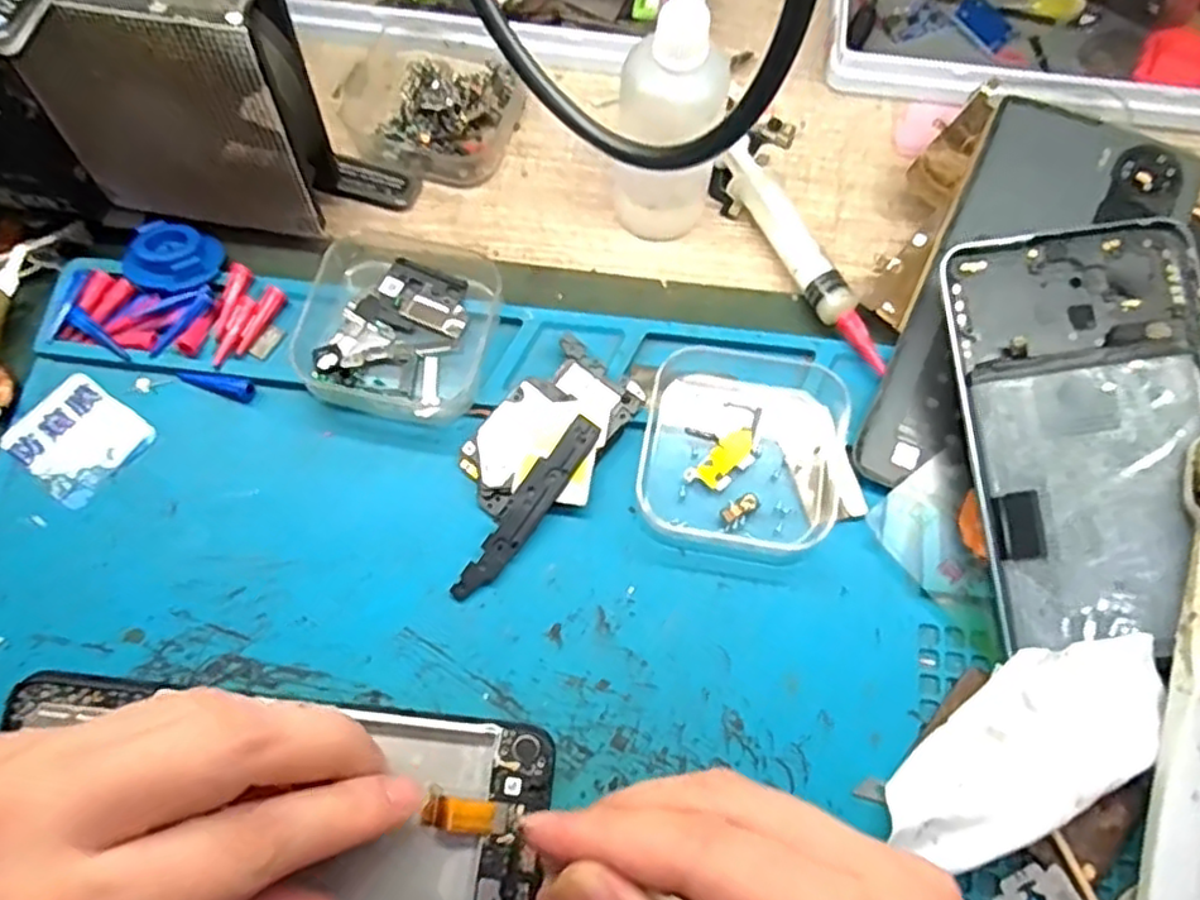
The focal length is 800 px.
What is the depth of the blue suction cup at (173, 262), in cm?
28.7
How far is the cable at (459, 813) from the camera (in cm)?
23.1
